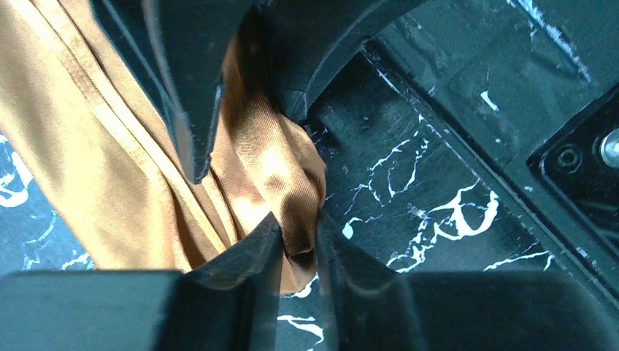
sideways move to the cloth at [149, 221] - 83mm to the left
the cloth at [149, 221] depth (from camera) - 173mm
